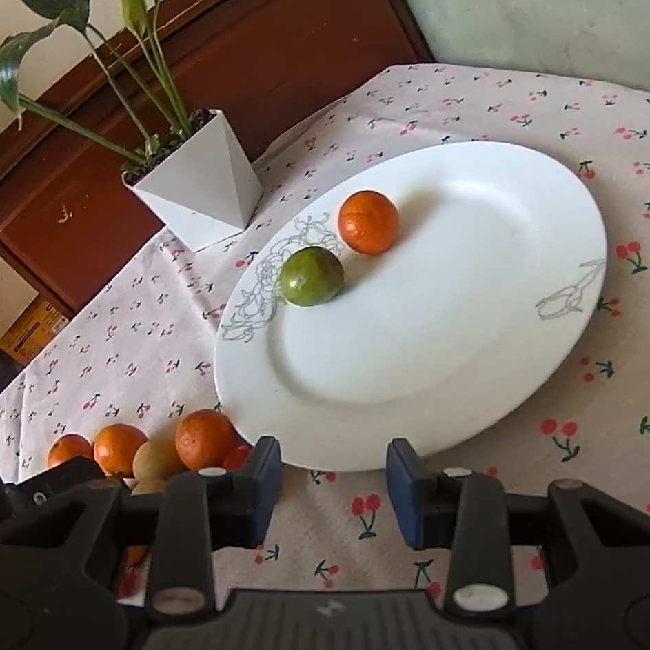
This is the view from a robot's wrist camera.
If I push the white plate at pixel (444, 330) from its right side, will it move away from the centre or toward the centre of the photo? Toward the centre.
If this photo were cropped to just its left half, would most of the white plate at pixel (444, 330) survive the crop? No.
